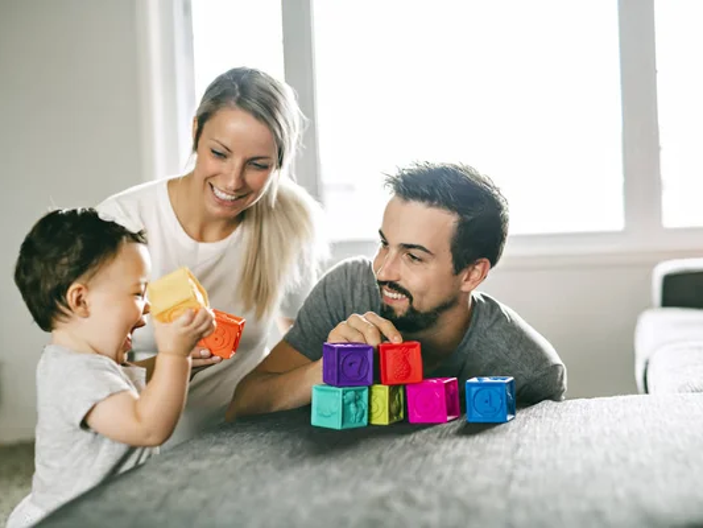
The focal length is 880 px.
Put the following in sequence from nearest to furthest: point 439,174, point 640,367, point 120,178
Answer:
point 439,174 < point 640,367 < point 120,178

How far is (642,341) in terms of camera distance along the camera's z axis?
9.39 ft

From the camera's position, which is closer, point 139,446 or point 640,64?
point 139,446

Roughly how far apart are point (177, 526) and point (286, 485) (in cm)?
16

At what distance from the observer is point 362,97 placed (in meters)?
3.83

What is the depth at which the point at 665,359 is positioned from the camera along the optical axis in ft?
7.85

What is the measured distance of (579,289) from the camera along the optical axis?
3559 mm

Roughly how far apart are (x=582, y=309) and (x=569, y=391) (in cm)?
34

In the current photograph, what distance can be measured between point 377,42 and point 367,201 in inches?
27.0

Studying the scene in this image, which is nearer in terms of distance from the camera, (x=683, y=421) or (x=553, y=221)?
(x=683, y=421)

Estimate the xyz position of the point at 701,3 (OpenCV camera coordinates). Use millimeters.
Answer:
(1455, -1085, 3678)

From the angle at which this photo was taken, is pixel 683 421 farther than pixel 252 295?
No

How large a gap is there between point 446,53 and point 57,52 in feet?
5.33

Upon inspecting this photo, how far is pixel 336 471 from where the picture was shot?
105 centimetres

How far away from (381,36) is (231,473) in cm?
303

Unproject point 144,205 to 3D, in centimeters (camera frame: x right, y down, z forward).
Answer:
(-51, -14, 213)

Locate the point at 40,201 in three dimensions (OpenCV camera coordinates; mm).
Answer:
(-1278, -257, 3578)

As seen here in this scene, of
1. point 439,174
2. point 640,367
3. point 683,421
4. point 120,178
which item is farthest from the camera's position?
point 120,178

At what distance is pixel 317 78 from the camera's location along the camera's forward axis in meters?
3.80

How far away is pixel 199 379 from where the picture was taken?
217 cm

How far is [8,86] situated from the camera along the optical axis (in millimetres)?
3566

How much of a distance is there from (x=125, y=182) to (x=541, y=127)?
1763mm

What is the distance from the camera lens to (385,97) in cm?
383
